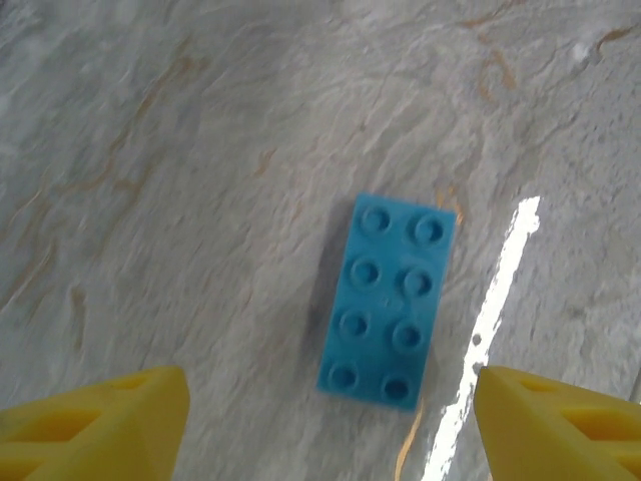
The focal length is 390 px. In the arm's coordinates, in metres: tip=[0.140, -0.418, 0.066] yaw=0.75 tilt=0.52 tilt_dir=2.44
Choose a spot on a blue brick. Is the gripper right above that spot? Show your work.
Blue brick: at (399, 241)
Going straight down, the gripper lands at: (337, 361)
Gap right in the picture ≈ 0.019 m
Gap up in the picture ≈ 0.037 m
Picture right, in the arm's axes = (cos(yaw), sin(yaw)) = (cos(0.75), sin(0.75)) = (0.732, 0.682)
Picture up, in the arm's axes = (-sin(yaw), cos(yaw)) = (-0.682, 0.732)
Move = gap right × picture right + gap up × picture up = 0.019 × (0.732, 0.682) + 0.037 × (-0.682, 0.732) = (-0.011, 0.040) m
Goal = tip + move = (0.140, -0.418) + (-0.011, 0.040) = (0.129, -0.378) m
Distance to move = √((-0.011)² + 0.040²) = 0.041 m
Lined up (within 0.02 m)? 0.041 ≥ 0.02, so no
